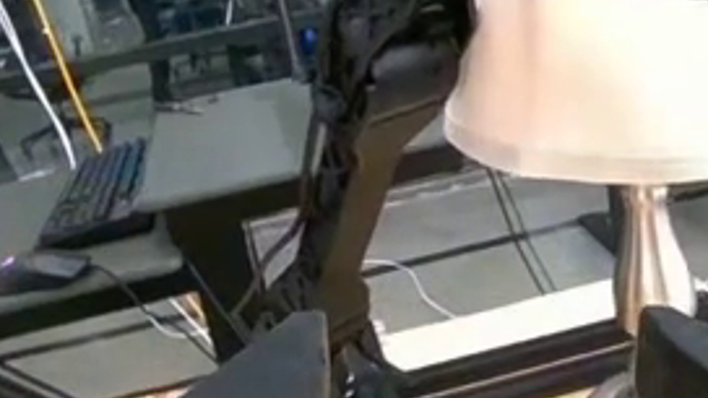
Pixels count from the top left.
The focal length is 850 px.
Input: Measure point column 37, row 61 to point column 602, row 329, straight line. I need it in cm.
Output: That's roughly 358.3 cm.
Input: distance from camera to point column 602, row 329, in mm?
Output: Roughly 813 mm.
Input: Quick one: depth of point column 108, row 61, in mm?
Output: Somewhere near 3926 mm.
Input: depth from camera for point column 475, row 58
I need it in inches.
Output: Somewhere near 19.7 in.
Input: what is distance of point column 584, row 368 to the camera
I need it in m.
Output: Its depth is about 0.760 m.
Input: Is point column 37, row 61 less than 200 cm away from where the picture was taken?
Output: no
